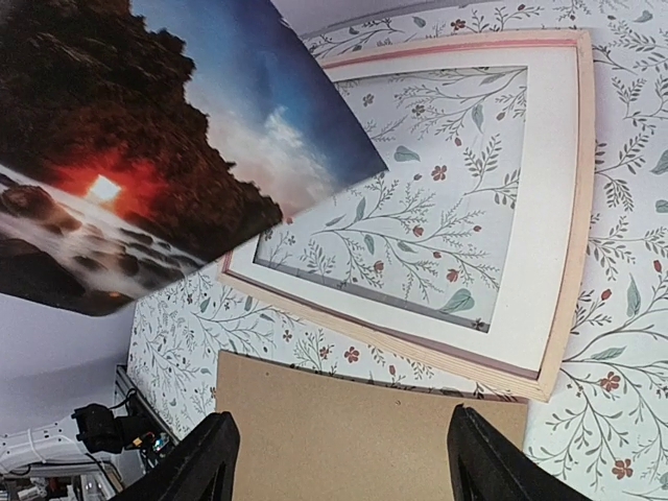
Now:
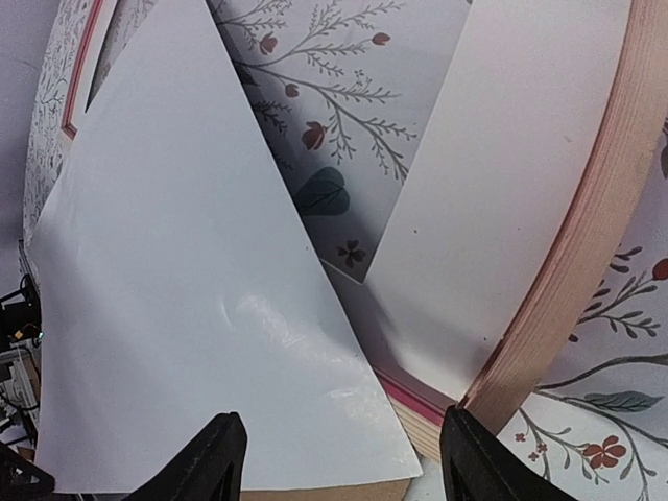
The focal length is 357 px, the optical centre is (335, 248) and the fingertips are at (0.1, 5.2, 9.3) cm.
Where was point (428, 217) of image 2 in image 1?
[510, 300]
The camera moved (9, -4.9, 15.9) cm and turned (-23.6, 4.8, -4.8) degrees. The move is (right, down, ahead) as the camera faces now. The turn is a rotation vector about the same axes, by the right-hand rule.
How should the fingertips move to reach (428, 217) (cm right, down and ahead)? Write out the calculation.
Match in image 1: (510, 300)
Lens distortion: too large to triangulate
Estimated depth ≈ 11.0 cm
Right of the camera = (x - centre x) * depth / focal length = (428 - 335) * 11.0 / 357 = 2.9 cm
Down from the camera = (y - centre y) * depth / focal length = (217 - 248) * 11.0 / 357 = -1.0 cm
From the fingertips = (right, down, depth) - fingertips = (2.9, -1.0, 11.0) - (0.1, 5.2, 9.3) = (2.8, -6.2, 1.7) cm
Between the fingers? no
